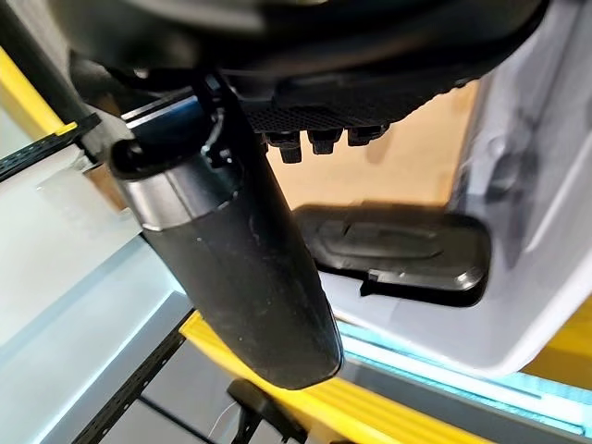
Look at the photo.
Q1. From where the camera stands, is pixel (257, 129) or pixel (252, 335) closer?
A1. pixel (252, 335)

Q2. Tell me how far into the scene pixel (302, 339) sits, measured from the camera.
A2. 2.8 in

Q3. I'd like the distance from the camera to pixel (303, 349).
A3. 2.8 in

Q4. Pixel (363, 69) is how far from pixel (252, 335)?
A4. 2.4 in

Q5. How far does the camera sit from pixel (144, 143)?
A5. 2.1 in

Q6. How far is pixel (144, 143) to pixel (302, 339)?
A6. 2.2 in

Q7. What depth would a depth sensor at the camera report for pixel (278, 237)?
A7. 2.4 in

